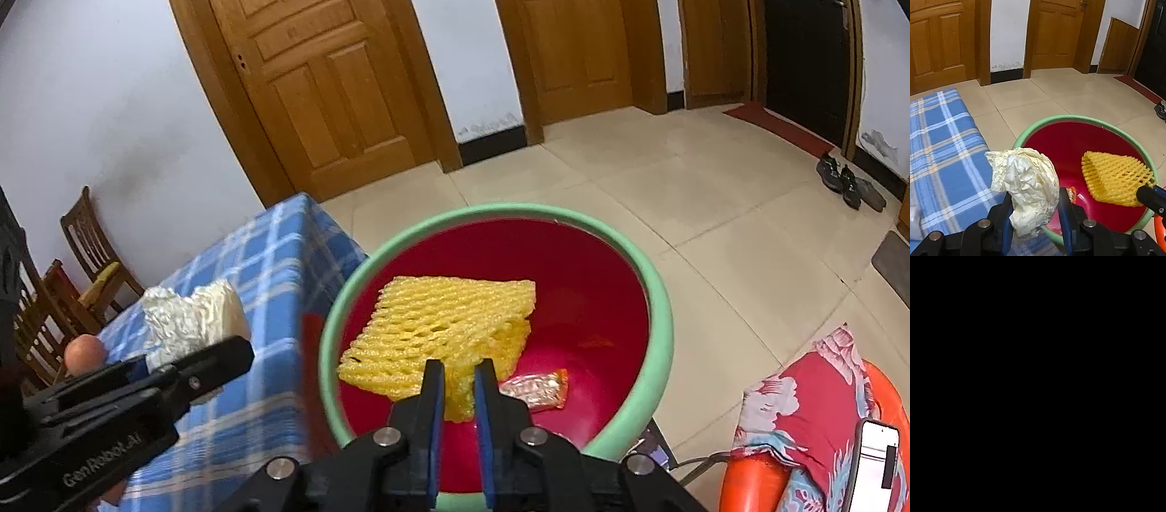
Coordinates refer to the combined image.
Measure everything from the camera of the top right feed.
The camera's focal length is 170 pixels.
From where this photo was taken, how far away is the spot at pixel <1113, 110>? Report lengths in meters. 1.50 m.
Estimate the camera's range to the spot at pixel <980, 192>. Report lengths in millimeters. 167 mm.
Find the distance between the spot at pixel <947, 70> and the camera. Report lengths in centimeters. 145 cm.
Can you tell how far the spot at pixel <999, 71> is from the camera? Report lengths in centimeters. 156 cm.
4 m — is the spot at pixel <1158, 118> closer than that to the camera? Yes.
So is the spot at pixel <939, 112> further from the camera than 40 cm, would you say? No.
